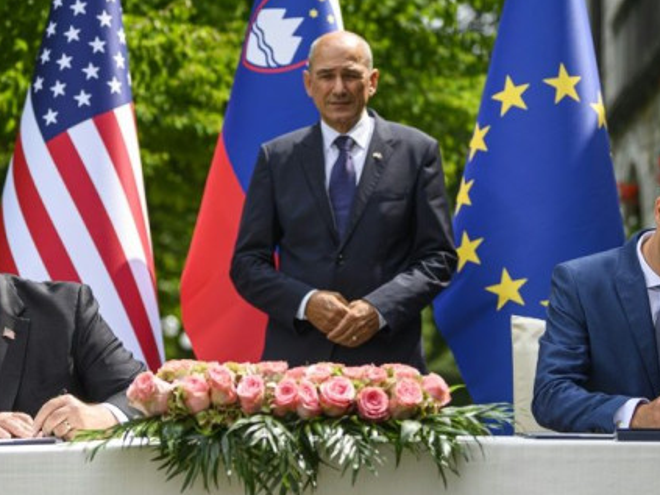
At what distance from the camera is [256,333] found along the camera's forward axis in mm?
5887

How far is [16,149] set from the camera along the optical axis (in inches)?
250

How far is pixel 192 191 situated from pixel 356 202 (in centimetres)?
948

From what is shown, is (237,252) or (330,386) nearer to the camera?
(330,386)

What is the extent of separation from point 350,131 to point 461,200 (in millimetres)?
956

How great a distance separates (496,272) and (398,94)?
7.35 meters

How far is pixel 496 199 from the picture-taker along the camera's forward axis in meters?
5.77

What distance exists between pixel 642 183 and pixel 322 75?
12692mm

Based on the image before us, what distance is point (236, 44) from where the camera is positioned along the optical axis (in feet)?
35.9

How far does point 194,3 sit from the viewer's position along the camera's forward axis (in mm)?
10854

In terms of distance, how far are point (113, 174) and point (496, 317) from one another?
165 cm

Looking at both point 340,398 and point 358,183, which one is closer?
point 340,398

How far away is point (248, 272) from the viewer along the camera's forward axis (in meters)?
4.85

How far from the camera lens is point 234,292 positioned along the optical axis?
5936mm

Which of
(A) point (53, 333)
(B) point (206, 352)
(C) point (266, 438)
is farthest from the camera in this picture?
(B) point (206, 352)

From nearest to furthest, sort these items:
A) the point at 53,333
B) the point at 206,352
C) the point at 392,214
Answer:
the point at 53,333, the point at 392,214, the point at 206,352

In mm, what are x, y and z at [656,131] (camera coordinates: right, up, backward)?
(3271, 1158, -15574)

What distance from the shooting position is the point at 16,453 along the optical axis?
9.30 feet

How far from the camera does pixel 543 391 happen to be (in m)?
3.85

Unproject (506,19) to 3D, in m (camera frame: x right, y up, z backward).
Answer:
(0.68, 0.88, -6.02)

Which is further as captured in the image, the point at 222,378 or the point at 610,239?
the point at 610,239

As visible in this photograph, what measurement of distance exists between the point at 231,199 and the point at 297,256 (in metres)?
1.29

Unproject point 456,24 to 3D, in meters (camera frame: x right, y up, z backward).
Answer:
(1.12, 1.97, -13.71)
